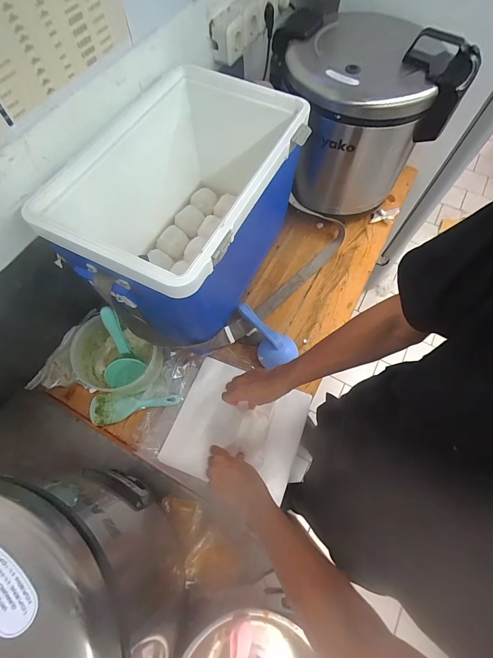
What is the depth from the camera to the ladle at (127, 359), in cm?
66.5
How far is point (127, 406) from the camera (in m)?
0.682
